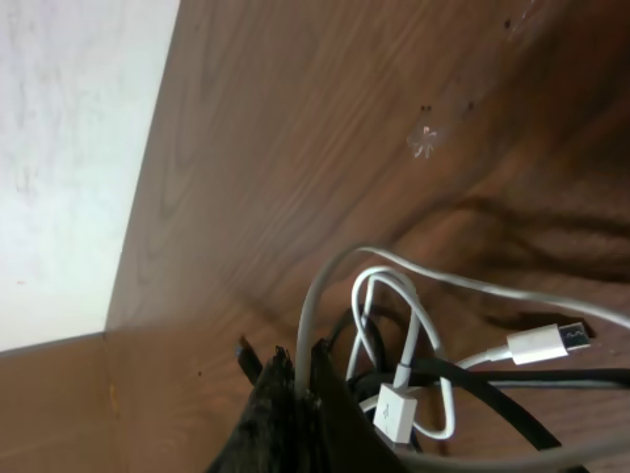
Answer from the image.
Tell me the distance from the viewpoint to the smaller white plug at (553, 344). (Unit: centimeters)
14.8 centimeters
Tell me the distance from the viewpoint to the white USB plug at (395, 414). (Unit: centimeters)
18.2 centimeters
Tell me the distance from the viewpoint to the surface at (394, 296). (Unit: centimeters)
20.7 centimeters
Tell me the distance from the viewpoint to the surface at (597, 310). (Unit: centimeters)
13.7 centimeters
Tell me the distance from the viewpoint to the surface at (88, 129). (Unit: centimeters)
48.5 centimeters
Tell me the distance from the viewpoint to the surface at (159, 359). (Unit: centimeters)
59.9 centimeters
